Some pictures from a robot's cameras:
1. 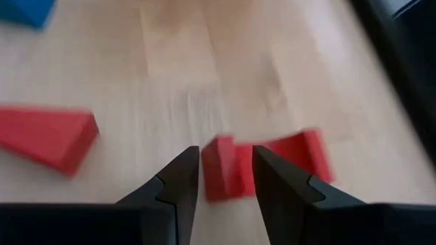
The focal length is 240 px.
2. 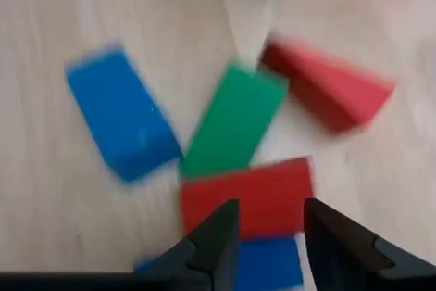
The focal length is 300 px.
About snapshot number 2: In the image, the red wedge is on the right.
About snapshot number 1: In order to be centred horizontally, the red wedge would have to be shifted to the right.
